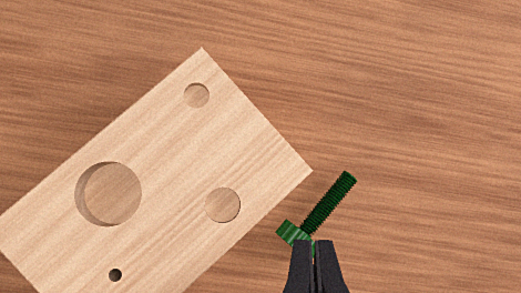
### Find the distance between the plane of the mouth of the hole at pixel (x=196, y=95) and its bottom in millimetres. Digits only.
5

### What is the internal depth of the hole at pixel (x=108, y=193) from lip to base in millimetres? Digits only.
14

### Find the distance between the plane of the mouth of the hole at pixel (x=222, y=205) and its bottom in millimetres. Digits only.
7

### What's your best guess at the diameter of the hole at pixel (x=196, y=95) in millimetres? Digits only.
9

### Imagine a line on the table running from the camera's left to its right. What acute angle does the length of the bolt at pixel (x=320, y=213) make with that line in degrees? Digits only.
49

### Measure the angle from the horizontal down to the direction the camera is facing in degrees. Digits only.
83

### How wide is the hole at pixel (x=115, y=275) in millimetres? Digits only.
4

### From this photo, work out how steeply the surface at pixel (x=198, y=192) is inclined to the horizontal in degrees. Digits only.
0

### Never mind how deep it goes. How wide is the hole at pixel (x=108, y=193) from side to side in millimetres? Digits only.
22

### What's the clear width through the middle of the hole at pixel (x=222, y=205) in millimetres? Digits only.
12

